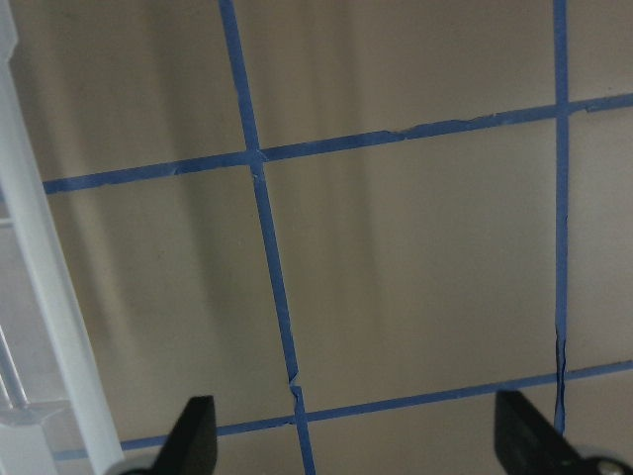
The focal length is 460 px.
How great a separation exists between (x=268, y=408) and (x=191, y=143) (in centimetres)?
24.0

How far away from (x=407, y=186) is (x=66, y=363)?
26.0 cm

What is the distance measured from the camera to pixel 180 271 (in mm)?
373

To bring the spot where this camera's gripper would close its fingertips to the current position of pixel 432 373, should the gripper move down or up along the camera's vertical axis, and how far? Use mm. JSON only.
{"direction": "down", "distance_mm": 65}

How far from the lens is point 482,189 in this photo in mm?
369

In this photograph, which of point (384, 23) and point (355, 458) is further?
point (355, 458)

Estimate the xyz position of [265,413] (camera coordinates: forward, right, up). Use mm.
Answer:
(416, -48, -159)

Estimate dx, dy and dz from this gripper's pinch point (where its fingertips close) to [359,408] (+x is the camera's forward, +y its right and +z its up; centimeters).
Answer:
(26.1, 2.6, -9.8)

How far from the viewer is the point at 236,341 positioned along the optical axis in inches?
15.51

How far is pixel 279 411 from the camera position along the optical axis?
417 mm

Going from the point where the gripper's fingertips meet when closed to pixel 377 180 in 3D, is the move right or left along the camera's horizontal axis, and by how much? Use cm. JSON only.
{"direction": "right", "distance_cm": 3.4}

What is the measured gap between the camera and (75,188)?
34.9 cm

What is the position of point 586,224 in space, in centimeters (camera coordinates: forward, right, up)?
(38.4, 22.4, 1.1)

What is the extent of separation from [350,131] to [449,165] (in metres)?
0.083

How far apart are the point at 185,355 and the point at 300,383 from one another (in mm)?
103

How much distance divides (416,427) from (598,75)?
13.19 inches

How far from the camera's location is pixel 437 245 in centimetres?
38.0

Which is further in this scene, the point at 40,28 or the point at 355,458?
the point at 355,458

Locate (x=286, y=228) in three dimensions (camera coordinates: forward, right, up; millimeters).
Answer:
(368, -26, 8)

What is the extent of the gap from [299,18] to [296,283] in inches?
7.93

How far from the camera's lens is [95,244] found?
0.362m

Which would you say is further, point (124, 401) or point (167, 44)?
point (124, 401)

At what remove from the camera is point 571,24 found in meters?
0.338

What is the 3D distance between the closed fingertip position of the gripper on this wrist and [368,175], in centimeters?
22.8

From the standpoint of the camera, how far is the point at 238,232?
36.7cm
